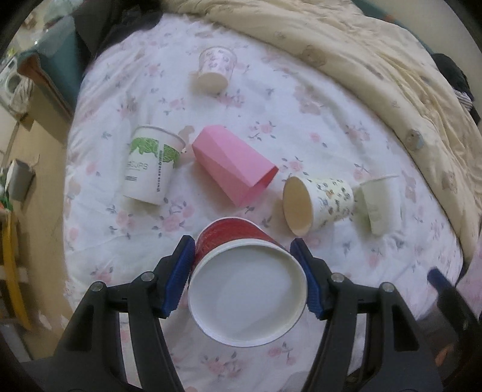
1. If I add a logo on one half, which half makes it overlap the cartoon-print cup at (319,205), right or left?
right
2. If the white cup at (381,208) were in the middle of the frame, which direction, right or left, would the camera turn to put the small floral cup at (215,72) there instead?
left
3. If a finger tracing straight across the picture must touch the green-print cup at (151,166) before the pink faceted cup at (232,166), does it start from the left or right?
left
4. Switching this landscape shot to portrait by rotating it 90 degrees to the right, is the white cup at (381,208) above or below the green-print cup at (151,166)?
below
5. Drawing a vertical line through the cartoon-print cup at (319,205), how many of the pink faceted cup at (232,166) and the cartoon-print cup at (319,205) lie strictly to its left in the picture: one or none?
one
